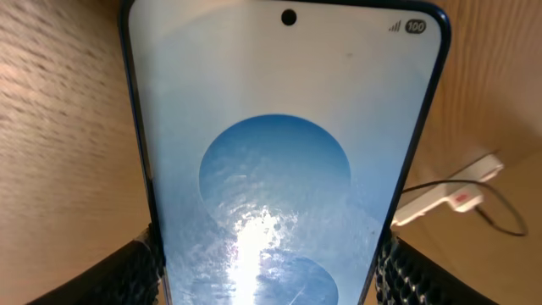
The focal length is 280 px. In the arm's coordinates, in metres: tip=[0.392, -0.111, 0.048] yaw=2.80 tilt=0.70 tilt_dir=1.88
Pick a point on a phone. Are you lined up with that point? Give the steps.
Phone: at (283, 87)
Going straight down, the gripper lands at: (270, 250)
Offset right in the picture ≈ 0.015 m
Offset up in the picture ≈ 0.050 m
Picture right, in the arm's axes = (cos(yaw), sin(yaw)) = (cos(2.80), sin(2.80)) = (-0.942, 0.335)
Picture up, in the arm's axes = (-sin(yaw), cos(yaw)) = (-0.335, -0.942)
Move = offset right × picture right + offset up × picture up = 0.015 × (-0.942, 0.335) + 0.050 × (-0.335, -0.942) = (-0.031, -0.042) m
Goal = tip + move = (0.392, -0.111) + (-0.031, -0.042) = (0.361, -0.153) m
Distance to move = √((-0.031)² + (-0.042)²) = 0.052 m
Lined up (within 0.02 m)? 0.052 ≥ 0.02, so no
